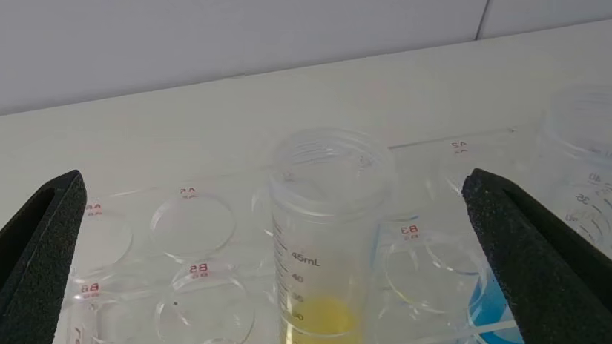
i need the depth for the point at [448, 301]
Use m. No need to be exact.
0.23 metres.
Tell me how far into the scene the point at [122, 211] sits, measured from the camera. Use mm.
267 millimetres.
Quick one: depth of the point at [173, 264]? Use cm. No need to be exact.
24 centimetres.
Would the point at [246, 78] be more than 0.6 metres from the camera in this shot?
No.
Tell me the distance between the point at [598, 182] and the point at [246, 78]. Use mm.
261 millimetres.
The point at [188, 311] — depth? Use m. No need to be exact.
0.22 metres.
